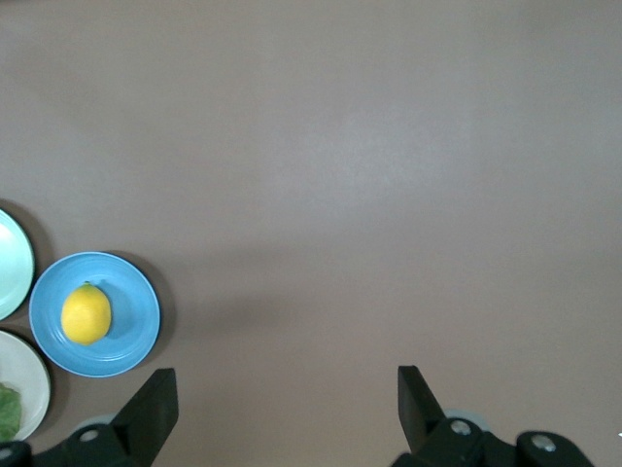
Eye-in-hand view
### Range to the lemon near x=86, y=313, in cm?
53.6 cm.

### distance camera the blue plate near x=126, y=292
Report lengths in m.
0.592 m.

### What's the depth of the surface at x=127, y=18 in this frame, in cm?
55.6 cm.

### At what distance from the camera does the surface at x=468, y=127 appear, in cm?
57.7 cm.

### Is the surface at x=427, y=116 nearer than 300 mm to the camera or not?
No.

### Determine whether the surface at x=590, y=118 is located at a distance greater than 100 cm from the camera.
No.

